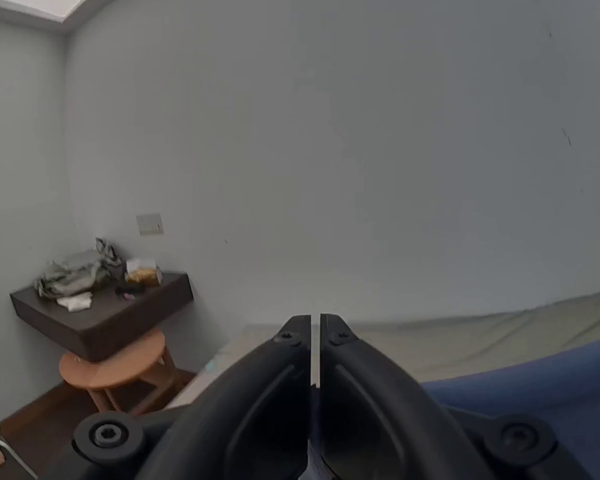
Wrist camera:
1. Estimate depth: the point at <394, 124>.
Its depth is about 0.87 meters.
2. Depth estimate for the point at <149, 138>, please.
It's about 1.18 meters away.
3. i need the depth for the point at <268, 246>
Its depth is about 1.13 meters.
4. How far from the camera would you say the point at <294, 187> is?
1.04 meters, roughly.
